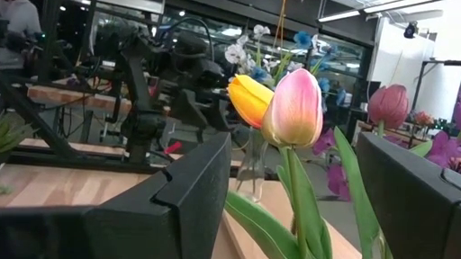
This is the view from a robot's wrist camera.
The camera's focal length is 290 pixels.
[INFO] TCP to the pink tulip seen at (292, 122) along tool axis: 55 millimetres
